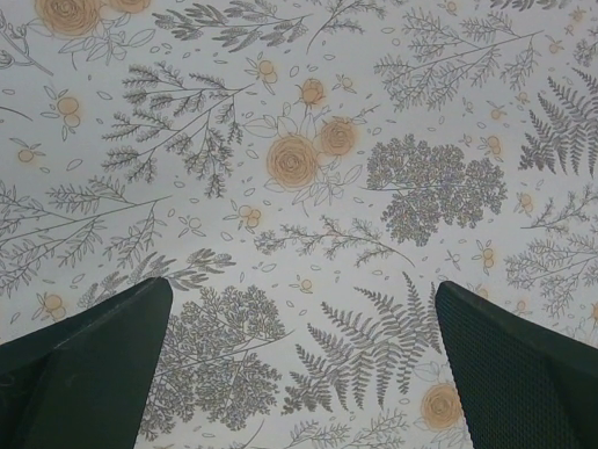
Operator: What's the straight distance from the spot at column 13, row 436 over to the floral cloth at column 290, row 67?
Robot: 31.2 cm
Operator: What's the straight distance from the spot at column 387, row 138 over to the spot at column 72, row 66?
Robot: 23.2 cm
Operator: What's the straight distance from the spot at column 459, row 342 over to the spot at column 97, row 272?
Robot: 25.7 cm
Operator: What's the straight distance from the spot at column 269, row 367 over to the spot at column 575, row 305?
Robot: 28.8 cm
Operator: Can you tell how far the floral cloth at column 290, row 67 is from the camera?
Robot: 34.2 cm
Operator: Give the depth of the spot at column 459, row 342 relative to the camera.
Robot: 12.5 cm
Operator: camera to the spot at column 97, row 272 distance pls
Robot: 30.7 cm
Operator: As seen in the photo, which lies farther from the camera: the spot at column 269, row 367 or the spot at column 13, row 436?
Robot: the spot at column 269, row 367
